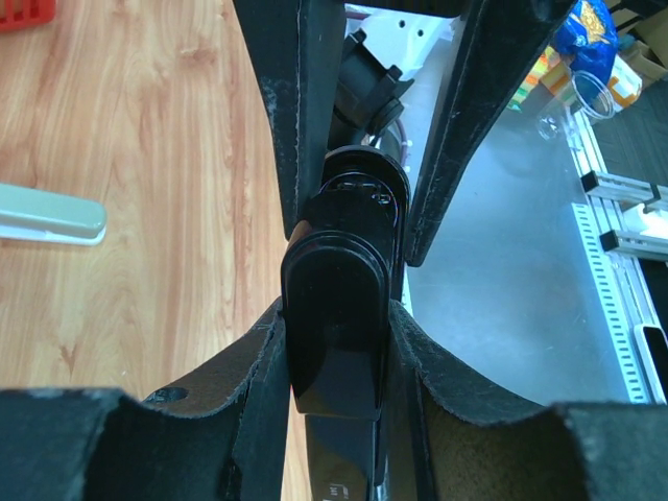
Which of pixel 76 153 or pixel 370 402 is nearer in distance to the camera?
pixel 370 402

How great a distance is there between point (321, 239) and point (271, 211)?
1.297ft

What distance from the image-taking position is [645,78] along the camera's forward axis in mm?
2976

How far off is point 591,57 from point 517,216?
296 millimetres

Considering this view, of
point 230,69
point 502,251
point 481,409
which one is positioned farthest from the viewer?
point 502,251

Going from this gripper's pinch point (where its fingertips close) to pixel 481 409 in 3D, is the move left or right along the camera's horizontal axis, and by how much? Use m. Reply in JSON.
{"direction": "right", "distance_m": 0.021}

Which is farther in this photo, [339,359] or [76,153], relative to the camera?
[76,153]

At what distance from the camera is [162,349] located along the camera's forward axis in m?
0.396

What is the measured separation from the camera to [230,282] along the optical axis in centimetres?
44.4

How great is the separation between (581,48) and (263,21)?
0.766 meters

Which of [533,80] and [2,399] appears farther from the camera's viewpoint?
[533,80]

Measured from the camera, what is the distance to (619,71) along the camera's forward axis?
268.2cm

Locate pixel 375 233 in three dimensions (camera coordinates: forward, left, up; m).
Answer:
(0.111, -0.010, 0.004)

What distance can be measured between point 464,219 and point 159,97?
1.324 ft

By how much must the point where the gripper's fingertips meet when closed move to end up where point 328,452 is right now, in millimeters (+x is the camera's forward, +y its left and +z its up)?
(0, 3, -48)

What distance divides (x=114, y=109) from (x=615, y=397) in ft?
2.323

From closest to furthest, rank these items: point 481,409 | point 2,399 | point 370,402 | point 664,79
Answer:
point 2,399
point 481,409
point 370,402
point 664,79

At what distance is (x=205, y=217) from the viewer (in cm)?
45.9

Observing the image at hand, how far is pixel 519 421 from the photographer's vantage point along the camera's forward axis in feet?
0.130

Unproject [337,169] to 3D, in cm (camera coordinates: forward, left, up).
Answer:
(14.8, -0.1, 2.6)

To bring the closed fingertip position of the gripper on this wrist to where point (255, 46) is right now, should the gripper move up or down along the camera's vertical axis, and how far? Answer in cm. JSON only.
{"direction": "up", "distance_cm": 6.4}

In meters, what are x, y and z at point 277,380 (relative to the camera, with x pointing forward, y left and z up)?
(0.095, 0.012, -0.027)

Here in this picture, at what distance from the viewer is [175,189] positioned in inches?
18.05

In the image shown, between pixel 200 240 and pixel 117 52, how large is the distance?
9.17 inches

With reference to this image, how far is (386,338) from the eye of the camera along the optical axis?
4.67 inches

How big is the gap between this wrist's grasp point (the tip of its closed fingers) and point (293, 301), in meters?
0.040

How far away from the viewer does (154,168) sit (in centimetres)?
45.8
